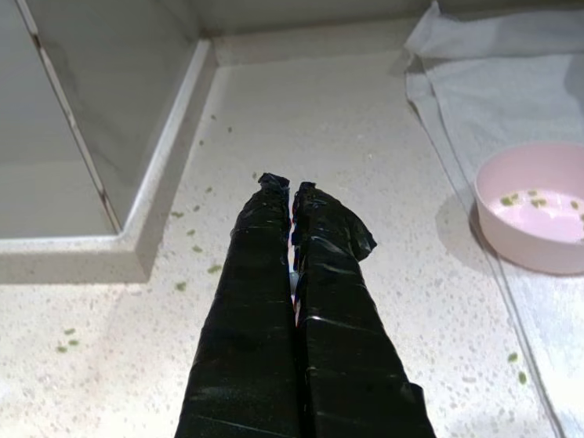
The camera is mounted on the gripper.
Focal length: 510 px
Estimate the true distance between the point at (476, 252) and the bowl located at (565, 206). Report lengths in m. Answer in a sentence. It's about 0.090m.
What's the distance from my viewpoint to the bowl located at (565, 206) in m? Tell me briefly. 0.453m, roughly.
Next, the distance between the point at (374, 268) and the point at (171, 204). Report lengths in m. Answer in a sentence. The distance is about 0.213m.
